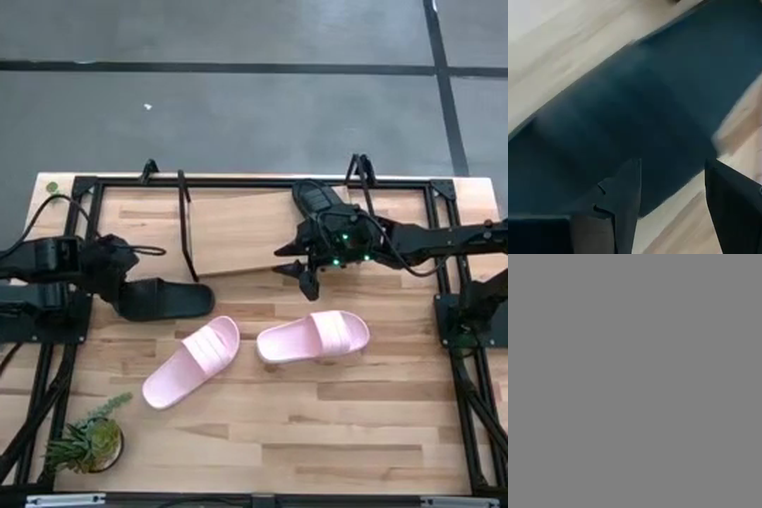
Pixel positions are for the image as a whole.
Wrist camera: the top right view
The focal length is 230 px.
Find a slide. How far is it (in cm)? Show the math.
Pixel: (633, 113)
Opposite edges: (596, 67), (683, 185)
Apparent span = √((683 − 596)² + (185 − 67)²) = 147 px
True span ≈ 11.6 cm
Depth = focal length × true span / apparent span = 230 × 11.6 / 147 = 18.1 cm
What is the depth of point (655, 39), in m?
0.183
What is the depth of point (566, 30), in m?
0.161
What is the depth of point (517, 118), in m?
0.152
